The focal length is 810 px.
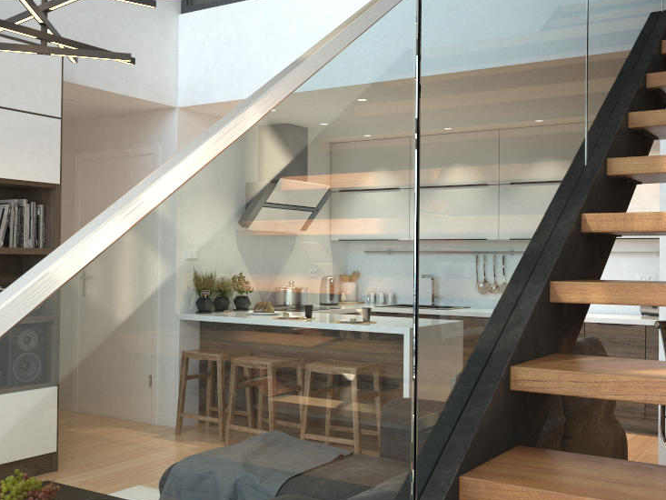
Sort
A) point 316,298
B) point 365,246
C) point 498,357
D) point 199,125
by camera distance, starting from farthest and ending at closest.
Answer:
point 199,125 → point 498,357 → point 365,246 → point 316,298

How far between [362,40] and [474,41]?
0.45 metres

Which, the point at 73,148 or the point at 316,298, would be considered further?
the point at 73,148

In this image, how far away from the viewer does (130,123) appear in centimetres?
636

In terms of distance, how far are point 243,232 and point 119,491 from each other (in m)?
0.34

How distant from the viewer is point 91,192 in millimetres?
6592

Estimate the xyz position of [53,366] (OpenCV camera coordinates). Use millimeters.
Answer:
(-271, 113, 787)

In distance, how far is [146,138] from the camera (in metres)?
6.26

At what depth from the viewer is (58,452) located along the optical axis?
0.79 metres

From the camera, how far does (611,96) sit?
2.53 metres

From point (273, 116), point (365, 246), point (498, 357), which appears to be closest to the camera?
point (273, 116)

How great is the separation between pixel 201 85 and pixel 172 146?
1.71 feet

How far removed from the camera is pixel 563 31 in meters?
2.12

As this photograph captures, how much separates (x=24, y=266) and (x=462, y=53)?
4009mm

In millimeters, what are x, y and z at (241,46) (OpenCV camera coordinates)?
(-653, -1446, 5750)

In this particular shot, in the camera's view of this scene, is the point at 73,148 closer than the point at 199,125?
No

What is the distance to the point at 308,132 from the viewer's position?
1.14m

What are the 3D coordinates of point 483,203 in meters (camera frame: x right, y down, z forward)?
(0.31, -0.10, 1.68)

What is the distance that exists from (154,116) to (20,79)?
1697 mm

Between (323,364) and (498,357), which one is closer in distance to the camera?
(323,364)

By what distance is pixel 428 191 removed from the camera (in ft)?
4.80

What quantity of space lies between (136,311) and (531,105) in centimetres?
131

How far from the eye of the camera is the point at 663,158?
88.1 inches
